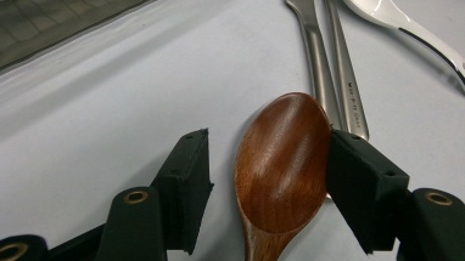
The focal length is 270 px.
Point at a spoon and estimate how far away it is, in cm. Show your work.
Position in the image: (280, 163)
Edge pixels: (235, 183), (325, 189)
Span in the image = √((325 - 235)² + (189 - 183)²) = 90 px
Actual span ≈ 3.4 cm
Depth = focal length × actual span / span in the image = 270 × 3.4 / 90 = 10.2 cm
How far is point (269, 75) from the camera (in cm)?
15.3
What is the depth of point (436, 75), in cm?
18.3
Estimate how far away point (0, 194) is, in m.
0.101
